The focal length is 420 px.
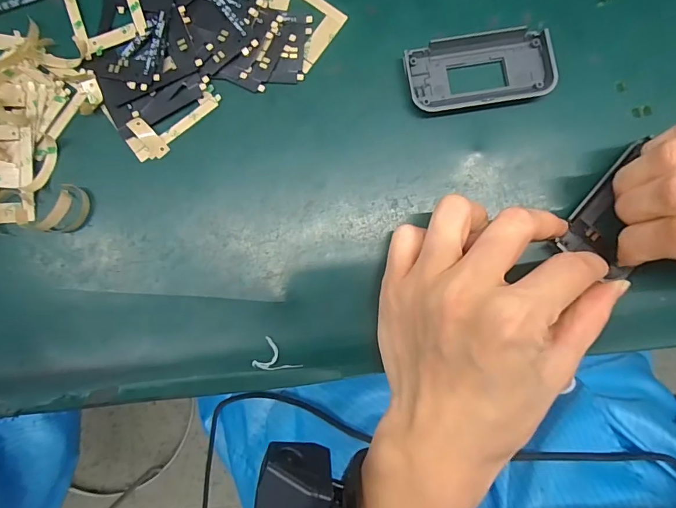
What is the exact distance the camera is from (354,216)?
0.224m

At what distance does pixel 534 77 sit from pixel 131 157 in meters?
0.220

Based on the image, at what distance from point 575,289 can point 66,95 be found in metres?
0.266

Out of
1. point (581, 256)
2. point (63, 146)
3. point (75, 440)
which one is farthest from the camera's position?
point (75, 440)

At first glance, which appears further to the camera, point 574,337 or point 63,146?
point 63,146

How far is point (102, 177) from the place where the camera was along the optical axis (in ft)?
0.721

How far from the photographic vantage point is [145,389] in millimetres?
214

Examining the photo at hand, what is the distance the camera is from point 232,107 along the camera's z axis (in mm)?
223

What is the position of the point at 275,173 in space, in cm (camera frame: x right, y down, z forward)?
(-3.4, -4.3, 22.2)

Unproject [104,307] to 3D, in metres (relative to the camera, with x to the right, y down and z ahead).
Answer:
(-0.124, 0.028, 0.222)

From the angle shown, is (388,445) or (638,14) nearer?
(388,445)

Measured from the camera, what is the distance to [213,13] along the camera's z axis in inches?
8.69

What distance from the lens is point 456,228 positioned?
0.187 meters

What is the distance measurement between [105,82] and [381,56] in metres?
0.151

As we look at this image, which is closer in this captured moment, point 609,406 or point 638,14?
point 638,14

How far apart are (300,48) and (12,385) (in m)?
0.237

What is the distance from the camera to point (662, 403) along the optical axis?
408 millimetres

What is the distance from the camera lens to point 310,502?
0.173 m

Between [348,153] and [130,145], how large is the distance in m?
0.117

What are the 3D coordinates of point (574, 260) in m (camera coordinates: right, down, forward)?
(0.098, 0.002, 0.184)

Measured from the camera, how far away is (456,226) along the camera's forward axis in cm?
18.7

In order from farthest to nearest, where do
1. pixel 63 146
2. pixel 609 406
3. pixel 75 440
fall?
pixel 75 440, pixel 609 406, pixel 63 146

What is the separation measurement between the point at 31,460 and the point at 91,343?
301 mm
